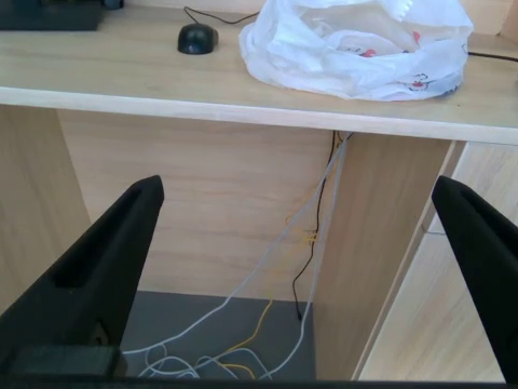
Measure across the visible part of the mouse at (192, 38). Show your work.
Actual size ≈ 5.7 cm
Endpoints: (178, 38), (217, 38)
Apparent size = 217 − 178 = 39 px
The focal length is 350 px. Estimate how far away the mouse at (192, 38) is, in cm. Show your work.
Distance from the camera = focal length × actual size ÷ apparent size = 350 × 5.7 ÷ 39 = 51.2 cm
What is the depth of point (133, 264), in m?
0.103
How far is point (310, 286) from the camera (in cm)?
126.3
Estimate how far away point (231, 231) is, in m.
1.144
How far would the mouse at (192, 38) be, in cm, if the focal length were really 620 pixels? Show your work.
Distance from the camera = focal length × actual size ÷ apparent size = 620 × 5.7 ÷ 39 = 90.6 cm
